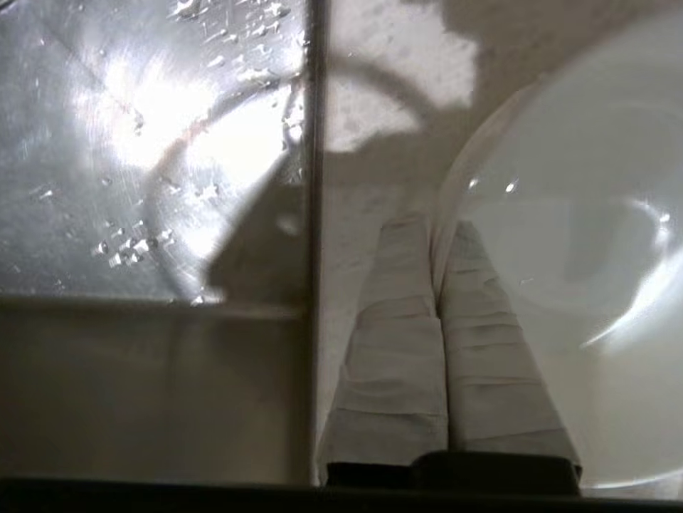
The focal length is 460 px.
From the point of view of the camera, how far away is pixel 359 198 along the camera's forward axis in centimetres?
15.8

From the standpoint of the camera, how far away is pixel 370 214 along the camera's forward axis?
0.16 meters

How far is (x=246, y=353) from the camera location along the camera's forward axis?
0.37 m

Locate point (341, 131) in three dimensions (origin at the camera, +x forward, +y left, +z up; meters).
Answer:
(0.152, 0.000, 0.041)

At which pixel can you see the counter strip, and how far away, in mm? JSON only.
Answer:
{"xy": [368, 164], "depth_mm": 156}

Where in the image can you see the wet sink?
(104, 142)

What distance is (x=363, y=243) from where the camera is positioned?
0.16 m

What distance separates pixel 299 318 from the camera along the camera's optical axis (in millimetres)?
383

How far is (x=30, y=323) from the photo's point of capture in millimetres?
385

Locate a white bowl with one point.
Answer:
(639, 284)

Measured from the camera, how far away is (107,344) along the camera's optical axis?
374 mm

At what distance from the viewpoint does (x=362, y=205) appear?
159 millimetres
